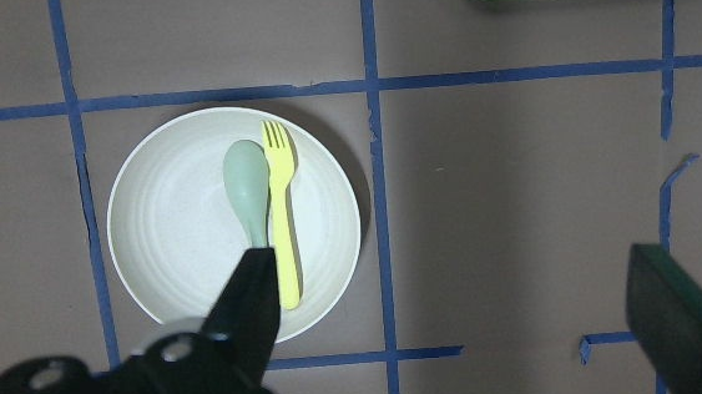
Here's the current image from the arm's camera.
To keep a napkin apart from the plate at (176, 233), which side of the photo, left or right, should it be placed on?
right

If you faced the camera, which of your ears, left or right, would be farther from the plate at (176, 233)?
left

